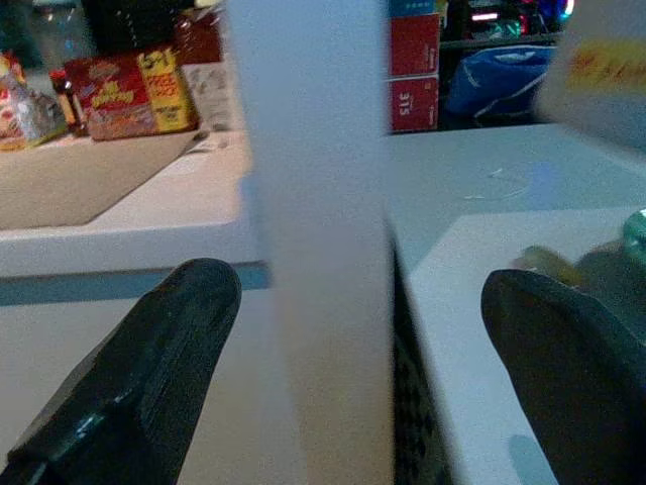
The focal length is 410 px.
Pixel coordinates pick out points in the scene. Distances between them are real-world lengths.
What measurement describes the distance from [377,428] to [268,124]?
0.301m

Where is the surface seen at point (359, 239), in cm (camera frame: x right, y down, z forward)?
(2.3, -0.1, 30.4)

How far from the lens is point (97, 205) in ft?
1.188

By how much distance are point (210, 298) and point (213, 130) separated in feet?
1.878

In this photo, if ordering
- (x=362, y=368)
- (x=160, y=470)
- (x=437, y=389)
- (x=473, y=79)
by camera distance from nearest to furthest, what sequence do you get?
(x=160, y=470)
(x=437, y=389)
(x=362, y=368)
(x=473, y=79)

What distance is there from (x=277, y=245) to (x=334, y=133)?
9.4cm

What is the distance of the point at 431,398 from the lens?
0.254 metres

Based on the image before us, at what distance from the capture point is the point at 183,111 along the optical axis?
62.2 cm

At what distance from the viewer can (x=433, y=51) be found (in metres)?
0.748

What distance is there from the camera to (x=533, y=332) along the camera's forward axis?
8.3 centimetres

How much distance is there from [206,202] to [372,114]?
0.520 feet

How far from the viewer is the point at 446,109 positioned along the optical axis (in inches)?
32.92

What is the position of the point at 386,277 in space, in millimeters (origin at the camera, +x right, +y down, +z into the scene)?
(45, 27, 318)

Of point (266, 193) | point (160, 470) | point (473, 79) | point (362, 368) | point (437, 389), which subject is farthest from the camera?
point (473, 79)

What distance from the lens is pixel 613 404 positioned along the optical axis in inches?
2.42

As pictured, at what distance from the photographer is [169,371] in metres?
0.065

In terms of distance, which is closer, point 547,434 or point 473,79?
point 547,434

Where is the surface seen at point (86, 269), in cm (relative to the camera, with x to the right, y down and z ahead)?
(-19.0, 2.2, 32.1)

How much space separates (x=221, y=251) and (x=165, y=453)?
25.2 cm

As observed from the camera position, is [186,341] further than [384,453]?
No

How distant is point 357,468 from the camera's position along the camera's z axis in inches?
16.94

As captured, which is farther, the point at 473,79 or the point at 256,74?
the point at 473,79

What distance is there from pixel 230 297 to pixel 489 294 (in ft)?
0.207
